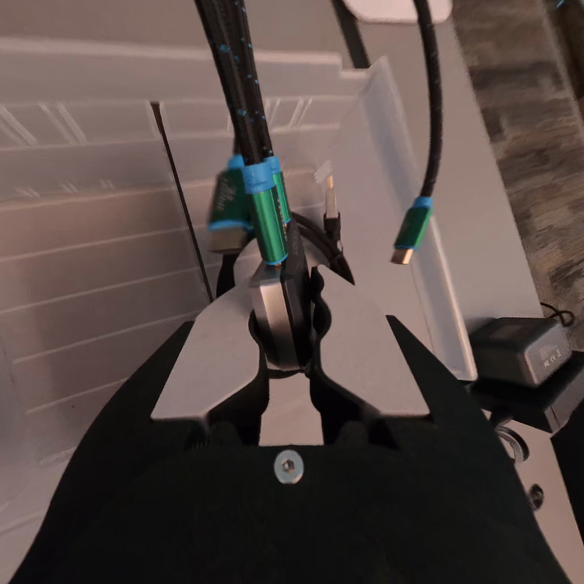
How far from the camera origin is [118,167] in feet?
0.578

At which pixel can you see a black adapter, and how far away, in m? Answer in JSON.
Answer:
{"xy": [528, 350], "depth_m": 0.242}

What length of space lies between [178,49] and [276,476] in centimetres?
17.4

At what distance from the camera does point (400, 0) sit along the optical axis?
299 mm

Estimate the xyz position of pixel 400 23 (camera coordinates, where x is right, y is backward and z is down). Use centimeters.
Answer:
(13.1, -30.2, -32.3)

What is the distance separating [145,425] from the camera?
0.062 m

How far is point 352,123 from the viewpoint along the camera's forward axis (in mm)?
197

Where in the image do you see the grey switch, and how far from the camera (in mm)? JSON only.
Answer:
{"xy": [271, 327], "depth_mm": 93}

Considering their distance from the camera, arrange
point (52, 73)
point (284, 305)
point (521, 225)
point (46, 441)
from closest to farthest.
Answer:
point (284, 305) → point (52, 73) → point (46, 441) → point (521, 225)

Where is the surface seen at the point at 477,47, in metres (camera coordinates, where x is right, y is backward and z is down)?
(1.074, -1.450, -1.415)

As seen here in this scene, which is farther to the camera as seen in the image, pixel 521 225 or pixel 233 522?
pixel 521 225

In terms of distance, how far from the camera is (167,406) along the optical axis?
6.6 cm

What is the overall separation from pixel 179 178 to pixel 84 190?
0.067 m

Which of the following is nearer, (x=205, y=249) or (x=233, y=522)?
(x=233, y=522)

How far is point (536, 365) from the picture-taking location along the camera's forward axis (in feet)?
0.798

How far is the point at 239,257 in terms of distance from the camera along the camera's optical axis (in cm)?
21.1

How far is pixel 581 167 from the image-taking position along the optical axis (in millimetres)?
1677

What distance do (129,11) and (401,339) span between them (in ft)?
1.073

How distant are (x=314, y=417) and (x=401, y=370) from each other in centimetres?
18.6
